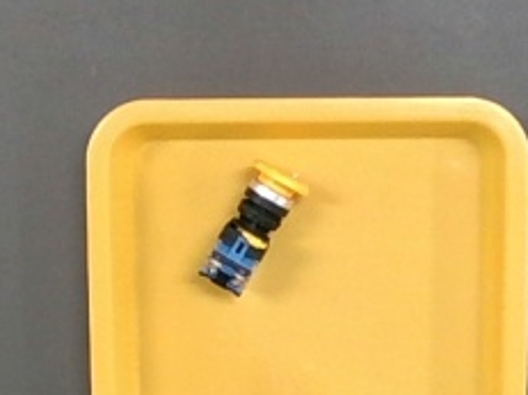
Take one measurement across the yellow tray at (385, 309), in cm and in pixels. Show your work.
Physical size: about 26.8 cm
Opposite edges: (92, 368), (526, 368)
Size in the image = 526 - 92 = 434 px
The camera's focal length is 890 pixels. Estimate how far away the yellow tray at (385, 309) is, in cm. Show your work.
Distance = focal length * physical size / size in the image = 890 * 26.8 / 434 = 55.0 cm
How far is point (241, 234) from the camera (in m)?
0.52
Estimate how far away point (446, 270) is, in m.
0.56
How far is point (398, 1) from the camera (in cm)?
54.9
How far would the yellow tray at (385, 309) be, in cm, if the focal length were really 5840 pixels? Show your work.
Distance = focal length * physical size / size in the image = 5840 * 26.8 / 434 = 360.6 cm
